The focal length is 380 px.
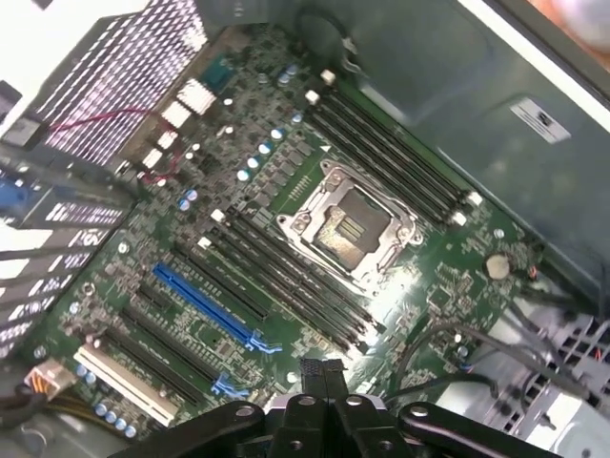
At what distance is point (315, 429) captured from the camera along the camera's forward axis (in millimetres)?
91

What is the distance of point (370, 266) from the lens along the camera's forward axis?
30.2cm

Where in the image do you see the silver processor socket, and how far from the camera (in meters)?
(348, 224), 0.304 meters

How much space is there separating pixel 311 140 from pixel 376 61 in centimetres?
7.7

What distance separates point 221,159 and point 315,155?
0.075m

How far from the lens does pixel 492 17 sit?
0.515 ft

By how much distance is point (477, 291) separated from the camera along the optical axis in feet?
1.023

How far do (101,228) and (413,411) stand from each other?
9.75 inches

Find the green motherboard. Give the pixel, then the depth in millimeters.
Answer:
[315,182], 302 millimeters

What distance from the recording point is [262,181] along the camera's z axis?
299 mm

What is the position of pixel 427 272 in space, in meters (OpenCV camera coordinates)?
(0.102, 0.032, 0.309)

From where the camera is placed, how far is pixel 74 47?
0.144 metres

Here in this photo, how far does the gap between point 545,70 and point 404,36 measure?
0.087 meters

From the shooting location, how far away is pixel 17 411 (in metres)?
0.231

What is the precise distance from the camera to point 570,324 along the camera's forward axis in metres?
0.330

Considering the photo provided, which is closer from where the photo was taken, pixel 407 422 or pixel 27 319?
pixel 407 422

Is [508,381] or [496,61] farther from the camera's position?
[508,381]

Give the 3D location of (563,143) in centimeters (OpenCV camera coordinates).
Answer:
(14.1, -4.9, 20.2)

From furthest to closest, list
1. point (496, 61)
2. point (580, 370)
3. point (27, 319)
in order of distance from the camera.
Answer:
1. point (580, 370)
2. point (27, 319)
3. point (496, 61)
